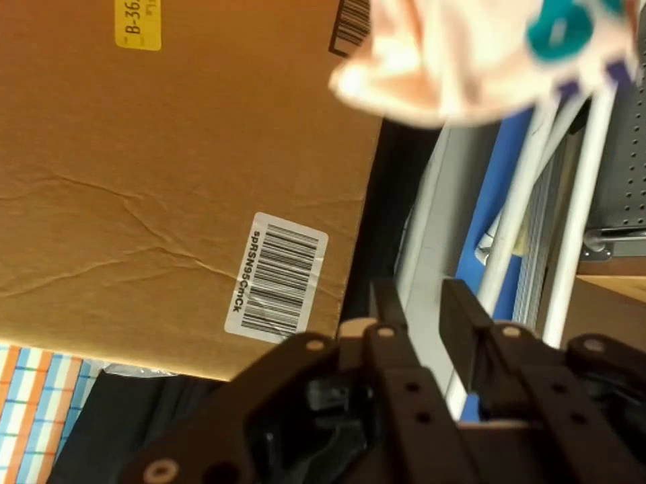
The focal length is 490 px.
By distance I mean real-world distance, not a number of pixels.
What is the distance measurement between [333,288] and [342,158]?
88 millimetres

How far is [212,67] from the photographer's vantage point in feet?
1.01

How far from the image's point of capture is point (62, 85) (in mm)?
279

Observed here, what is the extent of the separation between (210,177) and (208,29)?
9.3 centimetres

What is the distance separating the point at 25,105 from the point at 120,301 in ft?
0.39

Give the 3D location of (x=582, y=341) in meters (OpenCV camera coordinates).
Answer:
(0.064, 0.025, 0.121)

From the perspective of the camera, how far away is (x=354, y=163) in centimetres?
33.6

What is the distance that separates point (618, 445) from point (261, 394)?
0.06 m

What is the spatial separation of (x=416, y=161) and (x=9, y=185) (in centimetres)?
62.3

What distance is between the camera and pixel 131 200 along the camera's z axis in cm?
28.5

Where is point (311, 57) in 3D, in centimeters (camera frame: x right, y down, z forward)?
(-0.7, -12.3, 33.0)

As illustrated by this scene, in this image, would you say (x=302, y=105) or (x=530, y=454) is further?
(x=302, y=105)

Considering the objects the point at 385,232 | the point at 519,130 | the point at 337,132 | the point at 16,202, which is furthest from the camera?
the point at 519,130

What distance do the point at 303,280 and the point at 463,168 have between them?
97.9cm

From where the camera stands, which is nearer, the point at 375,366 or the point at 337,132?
the point at 375,366

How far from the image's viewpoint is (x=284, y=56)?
324mm

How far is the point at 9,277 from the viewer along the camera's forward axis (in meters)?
0.26

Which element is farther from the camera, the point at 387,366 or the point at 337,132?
the point at 337,132

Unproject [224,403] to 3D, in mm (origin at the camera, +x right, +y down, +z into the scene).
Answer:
(-20, 32, 99)

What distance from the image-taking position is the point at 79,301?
0.887 ft

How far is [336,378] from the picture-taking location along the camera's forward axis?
0.12 meters

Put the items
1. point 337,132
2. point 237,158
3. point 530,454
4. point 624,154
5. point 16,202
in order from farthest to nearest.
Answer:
point 624,154 > point 337,132 > point 237,158 > point 16,202 > point 530,454

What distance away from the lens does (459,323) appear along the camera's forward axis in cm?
14.8
